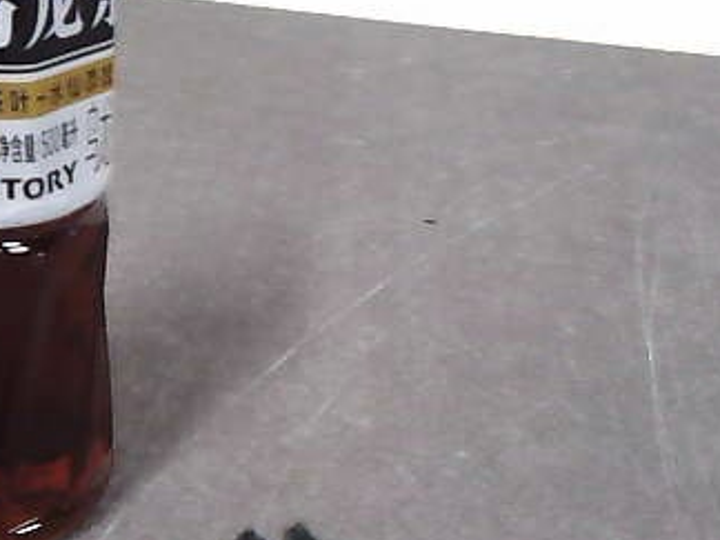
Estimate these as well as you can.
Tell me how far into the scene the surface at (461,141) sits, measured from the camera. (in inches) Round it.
approx. 21in
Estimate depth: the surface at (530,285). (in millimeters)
approx. 418mm
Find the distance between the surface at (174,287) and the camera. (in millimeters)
approx. 377mm
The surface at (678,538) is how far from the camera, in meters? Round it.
approx. 0.30m
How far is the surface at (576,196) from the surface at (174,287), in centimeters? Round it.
approx. 22cm
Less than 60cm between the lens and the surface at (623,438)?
yes
